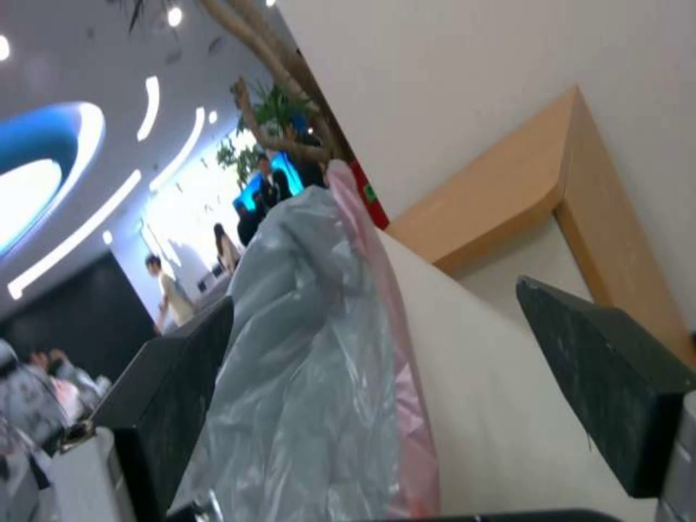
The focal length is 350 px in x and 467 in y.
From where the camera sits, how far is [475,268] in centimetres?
40.0

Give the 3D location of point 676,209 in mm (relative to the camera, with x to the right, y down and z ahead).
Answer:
(564, -67, 594)

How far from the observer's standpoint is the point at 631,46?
54.2cm

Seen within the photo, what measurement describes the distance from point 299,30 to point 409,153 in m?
0.328

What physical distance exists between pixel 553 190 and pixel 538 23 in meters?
0.381

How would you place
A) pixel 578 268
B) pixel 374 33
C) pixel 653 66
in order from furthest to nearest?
pixel 374 33, pixel 653 66, pixel 578 268

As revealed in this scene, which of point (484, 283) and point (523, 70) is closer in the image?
point (484, 283)

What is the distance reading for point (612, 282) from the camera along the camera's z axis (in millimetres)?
365

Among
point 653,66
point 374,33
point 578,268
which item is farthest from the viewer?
point 374,33

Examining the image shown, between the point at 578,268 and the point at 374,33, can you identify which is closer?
the point at 578,268

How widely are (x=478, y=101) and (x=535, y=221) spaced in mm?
397

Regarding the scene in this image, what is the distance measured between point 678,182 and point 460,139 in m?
0.361

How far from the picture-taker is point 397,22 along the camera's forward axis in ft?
2.283

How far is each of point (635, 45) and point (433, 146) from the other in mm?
346

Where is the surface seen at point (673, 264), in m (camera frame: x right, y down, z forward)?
(0.588, 0.003, 0.627)

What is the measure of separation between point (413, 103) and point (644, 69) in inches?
15.00

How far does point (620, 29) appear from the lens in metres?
0.541

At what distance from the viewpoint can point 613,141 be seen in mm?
599

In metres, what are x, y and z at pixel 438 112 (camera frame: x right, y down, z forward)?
(0.188, -0.230, 0.723)

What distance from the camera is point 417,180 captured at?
80.1cm

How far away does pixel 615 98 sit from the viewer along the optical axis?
57.5 centimetres

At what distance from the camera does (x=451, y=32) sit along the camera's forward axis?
0.656 m

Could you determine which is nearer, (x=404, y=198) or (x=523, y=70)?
(x=523, y=70)
